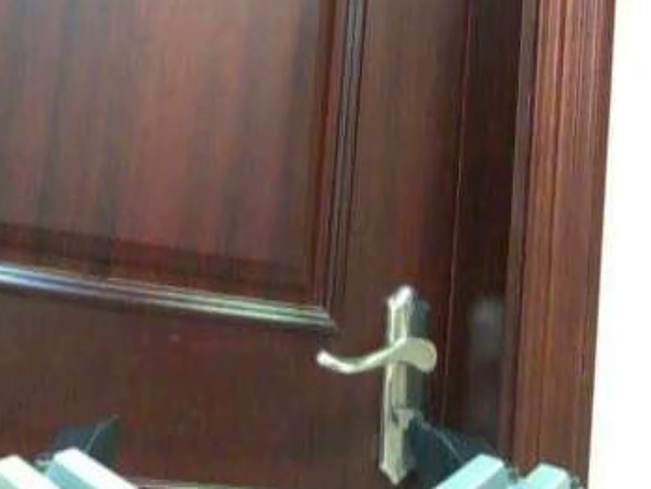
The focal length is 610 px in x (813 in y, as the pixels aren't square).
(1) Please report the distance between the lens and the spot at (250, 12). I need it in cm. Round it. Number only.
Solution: 58
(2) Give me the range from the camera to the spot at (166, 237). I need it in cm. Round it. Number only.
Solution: 54
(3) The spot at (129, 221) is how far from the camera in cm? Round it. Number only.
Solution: 53
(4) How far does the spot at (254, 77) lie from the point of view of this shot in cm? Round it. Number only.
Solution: 58
